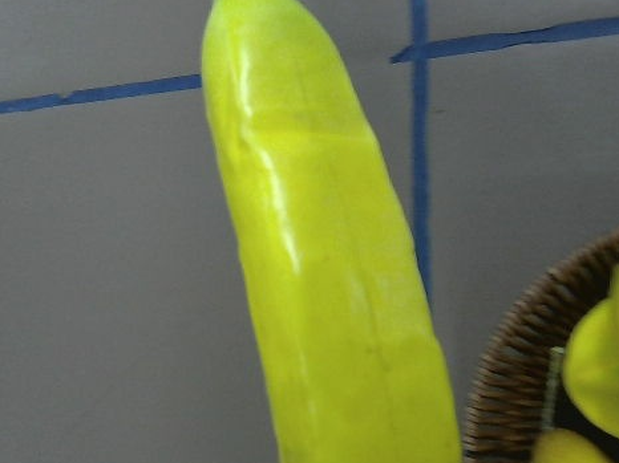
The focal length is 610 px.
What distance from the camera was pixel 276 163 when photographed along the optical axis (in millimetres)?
130

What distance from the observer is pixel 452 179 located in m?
0.35

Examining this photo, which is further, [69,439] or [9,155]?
[9,155]

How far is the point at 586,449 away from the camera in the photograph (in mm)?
265

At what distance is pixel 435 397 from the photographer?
0.13m

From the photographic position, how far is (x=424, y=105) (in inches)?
14.21

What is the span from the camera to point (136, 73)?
439 millimetres

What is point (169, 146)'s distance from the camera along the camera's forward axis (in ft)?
1.38

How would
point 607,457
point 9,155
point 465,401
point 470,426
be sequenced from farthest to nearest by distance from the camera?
point 9,155 > point 465,401 > point 470,426 > point 607,457

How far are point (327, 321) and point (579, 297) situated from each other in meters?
0.20

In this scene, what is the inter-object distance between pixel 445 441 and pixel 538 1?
296mm

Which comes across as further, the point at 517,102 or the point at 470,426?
the point at 517,102

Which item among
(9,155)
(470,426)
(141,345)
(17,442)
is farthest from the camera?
(9,155)

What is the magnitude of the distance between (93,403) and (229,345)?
0.11m

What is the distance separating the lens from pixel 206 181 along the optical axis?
1.337ft

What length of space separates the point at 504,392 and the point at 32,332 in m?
0.33

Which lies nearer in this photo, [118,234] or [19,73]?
[118,234]

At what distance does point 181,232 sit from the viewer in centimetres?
41.0

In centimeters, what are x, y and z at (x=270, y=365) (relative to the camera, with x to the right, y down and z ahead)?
(-0.8, 2.9, 13.1)

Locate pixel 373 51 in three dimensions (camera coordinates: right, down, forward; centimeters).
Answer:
(3.9, -11.1, 37.7)

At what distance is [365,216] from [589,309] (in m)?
0.20

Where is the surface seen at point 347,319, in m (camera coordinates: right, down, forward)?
(0.008, 0.018, 0.124)

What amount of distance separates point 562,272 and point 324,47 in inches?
7.32
